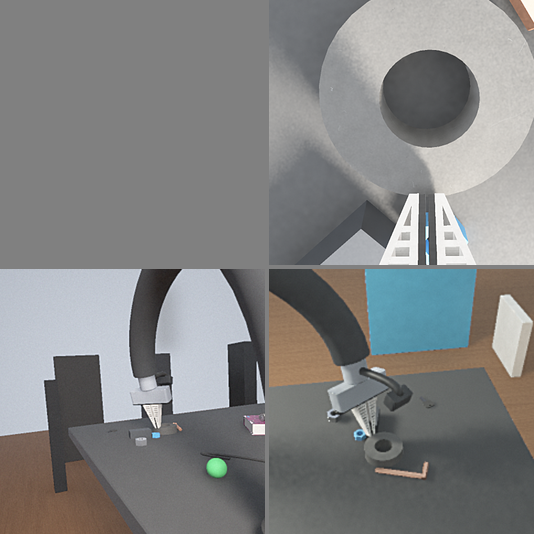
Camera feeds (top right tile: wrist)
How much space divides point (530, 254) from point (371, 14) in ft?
0.40

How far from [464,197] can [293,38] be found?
8.9 centimetres

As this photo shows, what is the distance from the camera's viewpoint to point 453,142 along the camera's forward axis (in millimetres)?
119

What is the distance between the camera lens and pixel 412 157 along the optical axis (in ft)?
0.40

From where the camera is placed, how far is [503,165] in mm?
122

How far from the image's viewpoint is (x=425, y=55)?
0.423 ft

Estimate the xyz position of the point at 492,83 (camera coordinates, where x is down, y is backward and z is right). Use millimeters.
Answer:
(-15, -113, 29)

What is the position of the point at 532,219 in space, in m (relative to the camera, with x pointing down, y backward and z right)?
(0.037, -0.151, 0.055)

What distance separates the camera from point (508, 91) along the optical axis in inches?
4.46

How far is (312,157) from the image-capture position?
143mm

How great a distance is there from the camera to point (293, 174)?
0.14 meters

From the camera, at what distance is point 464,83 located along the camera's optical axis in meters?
0.13

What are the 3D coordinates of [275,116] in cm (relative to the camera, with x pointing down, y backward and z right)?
(-0.6, -13.8, -4.6)

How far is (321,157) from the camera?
0.14 meters
